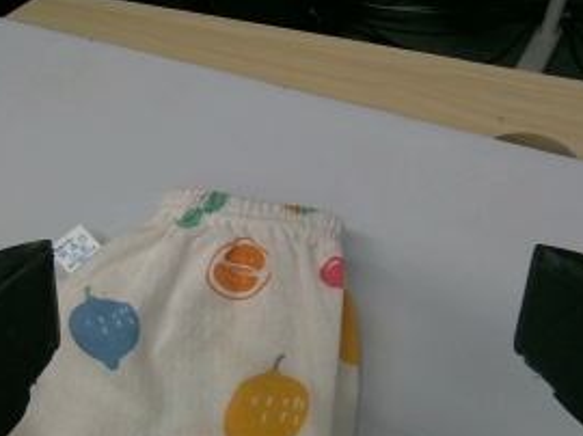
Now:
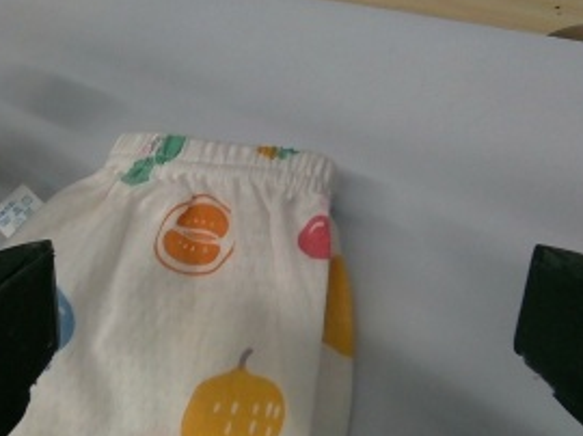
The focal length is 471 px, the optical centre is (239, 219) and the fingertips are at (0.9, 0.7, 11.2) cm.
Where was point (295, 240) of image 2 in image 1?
[317, 273]
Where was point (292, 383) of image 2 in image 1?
[315, 381]
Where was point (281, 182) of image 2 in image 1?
[305, 231]
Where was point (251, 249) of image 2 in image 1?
[284, 279]
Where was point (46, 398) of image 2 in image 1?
[110, 394]
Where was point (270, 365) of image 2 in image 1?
[298, 368]
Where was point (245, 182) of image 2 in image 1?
[278, 229]
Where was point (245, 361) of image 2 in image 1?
[278, 364]
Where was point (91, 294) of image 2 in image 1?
[152, 311]
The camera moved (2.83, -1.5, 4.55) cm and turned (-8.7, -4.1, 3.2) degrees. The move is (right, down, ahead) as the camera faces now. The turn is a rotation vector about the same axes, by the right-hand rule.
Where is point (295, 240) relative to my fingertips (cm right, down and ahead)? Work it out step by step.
Same point in image 1: (317, 273)
Lens distortion: small
Corrected for the turn = (317, 273) rotated by (8.7, 4.1, -3.2) degrees = (353, 196)
Disparity in x = 353 − 295 = 58 px
Pixels from centre = 353 − 239 = 114 px
Depth = (focal length × move right − pixels from centre × move ahead) ÷ disparity = (471 × 2.83 − 114 × 4.55) ÷ 58 = (1332.93 − 518.7) ÷ 58 = 814.23 ÷ 58 = 14.0 cm
Right of the camera = (x − centre x) × depth ÷ focal length = (295 − 239) × 14.0 ÷ 471 = 1.7 cm
Down from the camera = (y − centre y) × depth ÷ focal length = (240 − 219) × 14.0 ÷ 471 = 0.6 cm
From the fingertips = (right, down, depth) − fingertips = (1.7, 0.6, 14.0) − (0.9, 0.7, 11.2) = (0.8, -0.1, 2.8) cm
Between the fingers? no
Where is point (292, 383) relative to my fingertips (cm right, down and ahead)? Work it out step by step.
Same point in image 1: (315, 381)
Lens distortion: small
Corrected for the turn = (315, 381) rotated by (8.7, 4.1, -3.2) degrees = (353, 301)
Disparity in y = 301 − 383 = -82 px
Pixels from centre = 301 − 219 = 82 px
Depth = (focal length × move down − pixels from centre × move ahead) ÷ disparity = (471 × (-1.5) − 82 × 4.55) ÷ (-82) = (-706.5 − 373.1) ÷ (-82) = -1079.6 ÷ (-82) = 13.2 cm
Right of the camera = (x − centre x) × depth ÷ focal length = (292 − 239) × 13.2 ÷ 471 = 1.5 cm
Down from the camera = (y − centre y) × depth ÷ focal length = (383 − 219) × 13.2 ÷ 471 = 4.6 cm
From the fingertips = (right, down, depth) − fingertips = (1.5, 4.6, 13.2) − (0.9, 0.7, 11.2) = (0.6, 3.9, 2.0) cm
Between the fingers? no
